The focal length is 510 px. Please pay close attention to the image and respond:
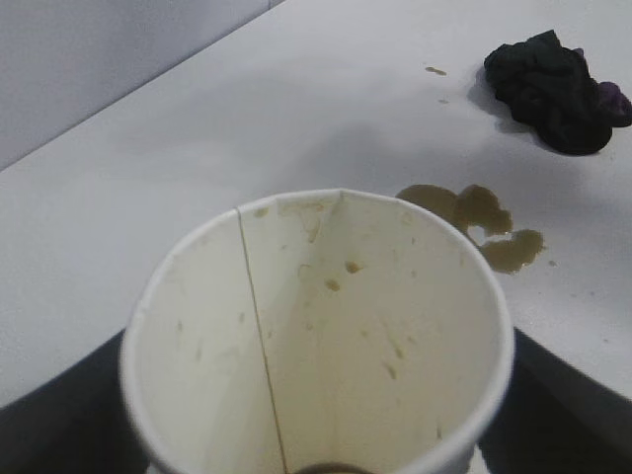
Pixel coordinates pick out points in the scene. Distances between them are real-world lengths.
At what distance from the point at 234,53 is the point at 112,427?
0.380 meters

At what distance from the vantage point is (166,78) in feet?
1.296

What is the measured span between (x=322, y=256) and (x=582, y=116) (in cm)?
28.1

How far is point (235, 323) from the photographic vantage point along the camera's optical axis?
0.121 meters

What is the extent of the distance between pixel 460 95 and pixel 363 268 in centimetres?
31.0

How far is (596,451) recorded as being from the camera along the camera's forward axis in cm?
6.8

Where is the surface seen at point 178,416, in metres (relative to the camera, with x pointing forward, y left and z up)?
(0.099, 0.028, -0.037)

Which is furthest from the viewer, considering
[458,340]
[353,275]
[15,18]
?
[15,18]

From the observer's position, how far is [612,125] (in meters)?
0.362

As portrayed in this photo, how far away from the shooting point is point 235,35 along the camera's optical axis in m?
0.440

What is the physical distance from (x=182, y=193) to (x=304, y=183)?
7.9cm

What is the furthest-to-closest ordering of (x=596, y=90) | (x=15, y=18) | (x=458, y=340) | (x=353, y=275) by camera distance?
(x=596, y=90) > (x=15, y=18) > (x=353, y=275) > (x=458, y=340)

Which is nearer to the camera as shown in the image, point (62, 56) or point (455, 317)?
point (455, 317)

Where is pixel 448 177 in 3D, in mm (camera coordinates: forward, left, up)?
(338, -84, 31)

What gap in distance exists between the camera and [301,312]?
0.439 ft

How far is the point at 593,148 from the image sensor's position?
0.344 metres

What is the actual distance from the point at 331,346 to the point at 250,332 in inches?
0.96

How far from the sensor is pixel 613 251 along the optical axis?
0.989 ft

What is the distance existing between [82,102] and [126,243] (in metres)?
0.117

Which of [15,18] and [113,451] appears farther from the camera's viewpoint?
[15,18]

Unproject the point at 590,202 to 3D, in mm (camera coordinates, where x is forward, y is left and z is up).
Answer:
(327, -171, 13)

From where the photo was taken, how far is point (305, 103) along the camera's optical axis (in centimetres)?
39.0

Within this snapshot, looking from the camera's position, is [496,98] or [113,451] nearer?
[113,451]
